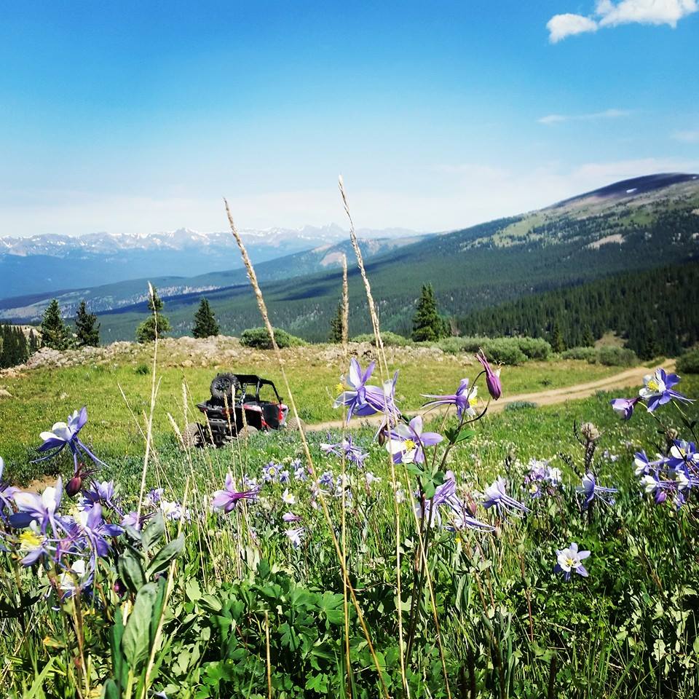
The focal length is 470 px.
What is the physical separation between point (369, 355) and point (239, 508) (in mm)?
1608

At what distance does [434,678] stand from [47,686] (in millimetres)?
1293

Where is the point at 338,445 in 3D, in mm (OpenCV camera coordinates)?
(-75, 688, 3383)

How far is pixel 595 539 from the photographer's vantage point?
239 cm

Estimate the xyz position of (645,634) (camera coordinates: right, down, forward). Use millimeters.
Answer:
(1211, 1166, 1941)

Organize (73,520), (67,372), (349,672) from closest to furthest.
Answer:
(349,672)
(73,520)
(67,372)

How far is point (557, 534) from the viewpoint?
296 cm

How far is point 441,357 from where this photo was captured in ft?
102

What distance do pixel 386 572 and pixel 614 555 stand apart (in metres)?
1.23

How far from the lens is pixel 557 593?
6.79 ft

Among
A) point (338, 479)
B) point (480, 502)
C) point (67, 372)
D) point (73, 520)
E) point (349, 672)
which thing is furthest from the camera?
point (67, 372)

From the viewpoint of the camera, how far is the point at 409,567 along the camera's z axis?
2035mm

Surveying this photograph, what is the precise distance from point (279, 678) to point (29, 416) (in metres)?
11.1

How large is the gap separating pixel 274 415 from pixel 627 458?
9.87 metres

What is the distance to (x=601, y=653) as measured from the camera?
1.55 meters

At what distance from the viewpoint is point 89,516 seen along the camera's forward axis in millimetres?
1251

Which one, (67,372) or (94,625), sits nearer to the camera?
(94,625)

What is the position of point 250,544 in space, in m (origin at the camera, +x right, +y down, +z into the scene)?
(-0.48, 0.94, 2.29)

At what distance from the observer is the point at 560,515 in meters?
3.00

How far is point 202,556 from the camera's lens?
8.02 ft

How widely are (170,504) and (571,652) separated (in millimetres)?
1982

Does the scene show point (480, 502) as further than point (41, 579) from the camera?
Yes
